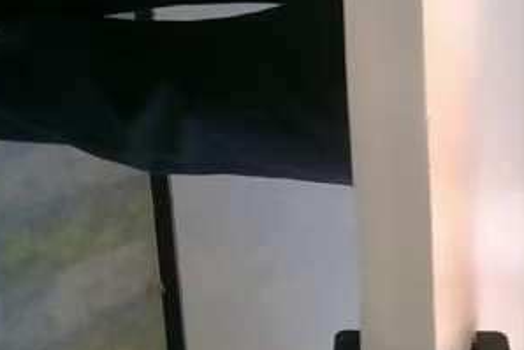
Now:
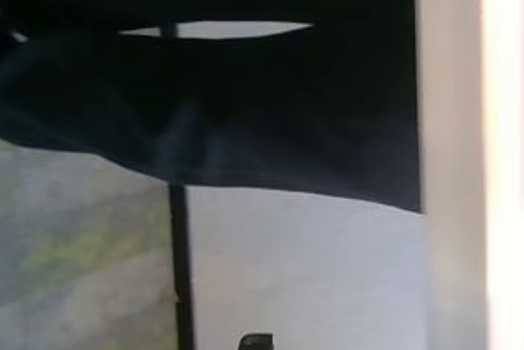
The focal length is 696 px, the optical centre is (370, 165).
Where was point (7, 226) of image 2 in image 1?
out of view
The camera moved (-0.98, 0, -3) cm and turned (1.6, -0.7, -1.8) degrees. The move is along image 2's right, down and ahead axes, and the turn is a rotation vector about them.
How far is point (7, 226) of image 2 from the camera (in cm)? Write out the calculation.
Same point in image 1: out of view, so can't triangulate
Depth by eye ≈ 101.8 cm
